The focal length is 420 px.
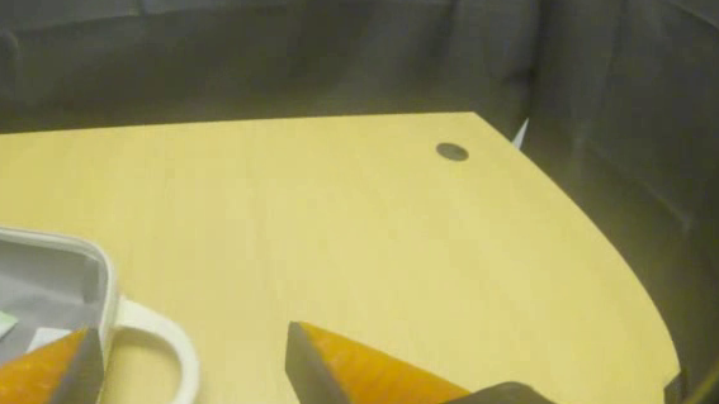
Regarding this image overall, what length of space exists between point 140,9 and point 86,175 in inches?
13.65

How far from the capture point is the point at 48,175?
458 millimetres

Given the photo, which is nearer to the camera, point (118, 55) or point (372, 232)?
point (372, 232)

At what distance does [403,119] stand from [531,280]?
0.428 metres

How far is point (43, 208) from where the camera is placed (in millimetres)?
402

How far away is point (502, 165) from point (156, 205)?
543 mm

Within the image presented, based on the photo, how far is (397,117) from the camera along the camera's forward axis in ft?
2.540

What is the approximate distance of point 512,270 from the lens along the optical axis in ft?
1.557

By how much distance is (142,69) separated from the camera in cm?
62.5

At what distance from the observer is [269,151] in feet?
1.978

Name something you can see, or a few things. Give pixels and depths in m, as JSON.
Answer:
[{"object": "wooden table", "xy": [323, 224], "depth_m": 0.483}]

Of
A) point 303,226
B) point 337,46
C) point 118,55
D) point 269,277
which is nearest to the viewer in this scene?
point 269,277

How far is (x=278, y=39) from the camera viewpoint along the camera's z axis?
0.683 meters

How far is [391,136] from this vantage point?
0.702 metres

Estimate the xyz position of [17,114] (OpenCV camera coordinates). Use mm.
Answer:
(-623, -195, 573)

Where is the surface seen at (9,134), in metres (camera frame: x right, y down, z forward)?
(-0.594, -0.139, 0.531)

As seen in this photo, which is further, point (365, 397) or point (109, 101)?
point (109, 101)

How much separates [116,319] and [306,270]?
197 millimetres
